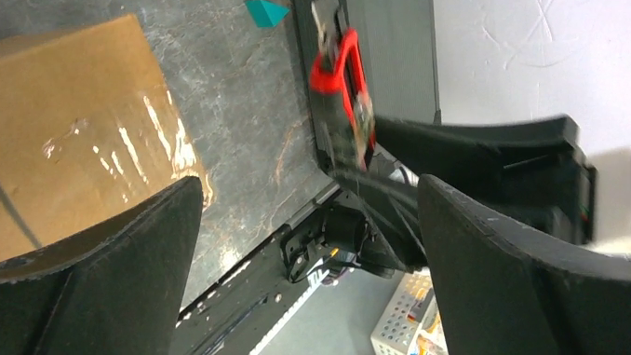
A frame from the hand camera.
If the camera had to face away from the box at pixel (49,138), which way would it rotate, right or left?
right

Would the box at pixel (49,138) sit on the right once the photo is rotated through 180 degrees?
yes

